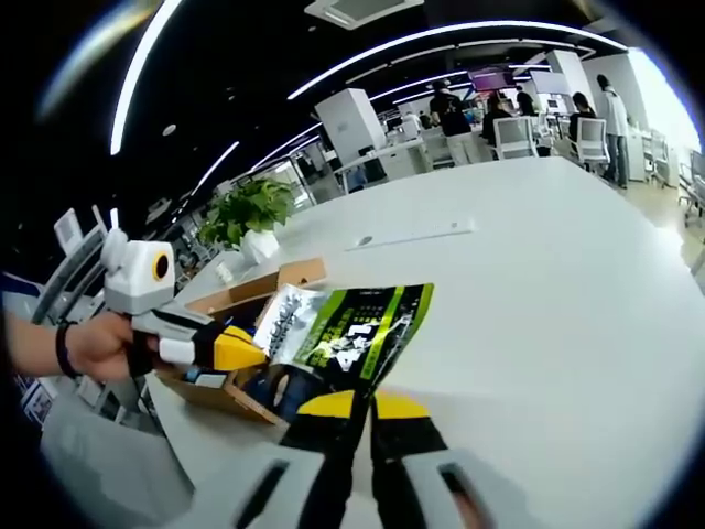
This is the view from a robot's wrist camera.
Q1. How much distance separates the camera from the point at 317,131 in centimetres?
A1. 505.3

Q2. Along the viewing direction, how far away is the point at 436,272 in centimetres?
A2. 34.5

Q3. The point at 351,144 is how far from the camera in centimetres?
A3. 476.9

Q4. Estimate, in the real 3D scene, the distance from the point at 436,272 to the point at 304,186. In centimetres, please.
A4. 603.4

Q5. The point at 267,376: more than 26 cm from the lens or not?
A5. no

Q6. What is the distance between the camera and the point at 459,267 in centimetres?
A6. 33.1

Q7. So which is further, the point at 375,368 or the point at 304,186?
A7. point at 304,186

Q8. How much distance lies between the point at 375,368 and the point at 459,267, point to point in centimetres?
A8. 26.2

